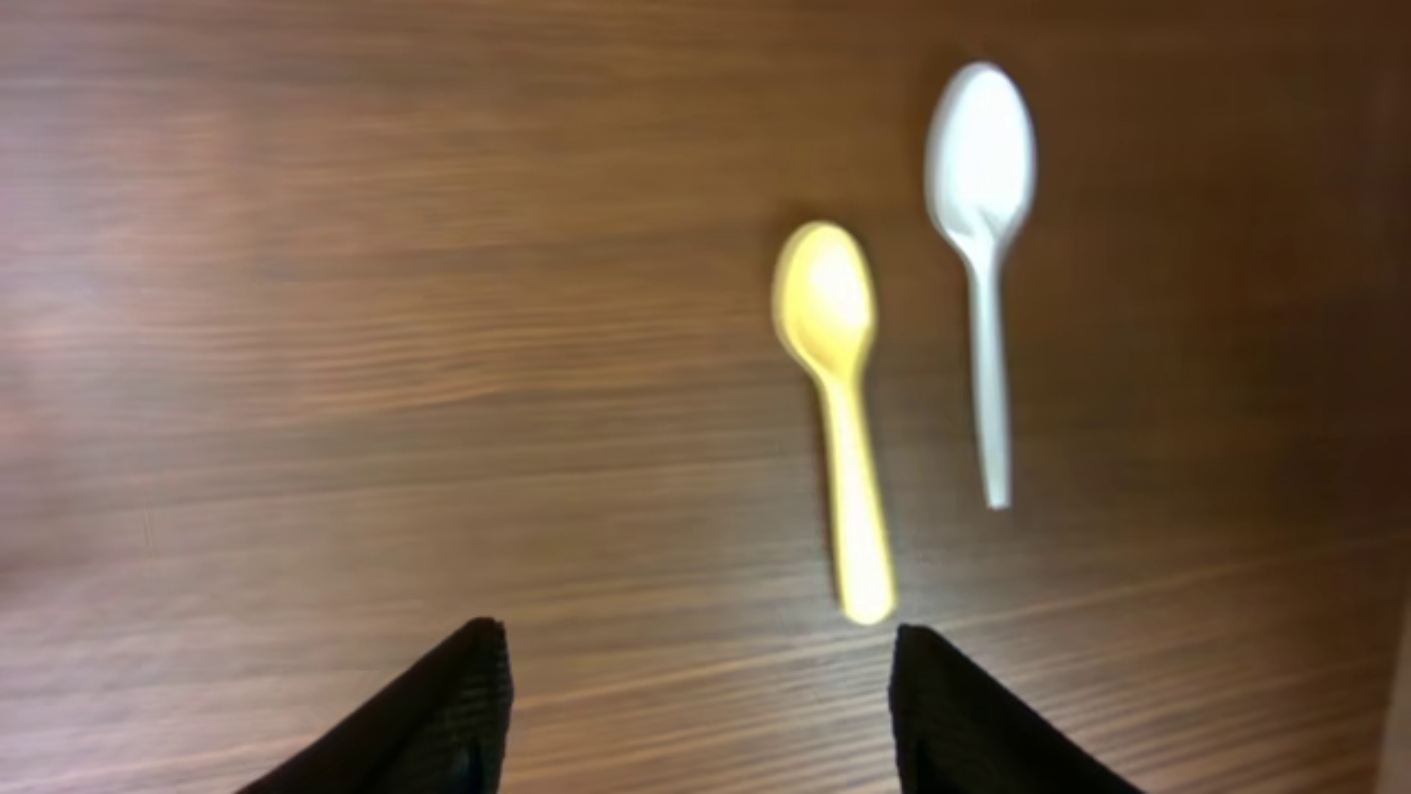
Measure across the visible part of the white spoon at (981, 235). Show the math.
Real span ≈ 14.3 cm
Endpoints: (981, 62), (981, 448)
Span in pixels = 448 − 62 = 386 px
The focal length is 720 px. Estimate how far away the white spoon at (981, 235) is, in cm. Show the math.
Distance = focal length × real span ÷ span in pixels = 720 × 14.3 ÷ 386 = 26.7 cm
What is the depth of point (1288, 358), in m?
0.31
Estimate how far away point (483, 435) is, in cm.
24.9
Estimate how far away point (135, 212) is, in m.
0.21
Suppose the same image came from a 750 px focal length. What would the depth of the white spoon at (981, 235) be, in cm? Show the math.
Distance = focal length × real span ÷ span in pixels = 750 × 14.3 ÷ 386 = 27.8 cm
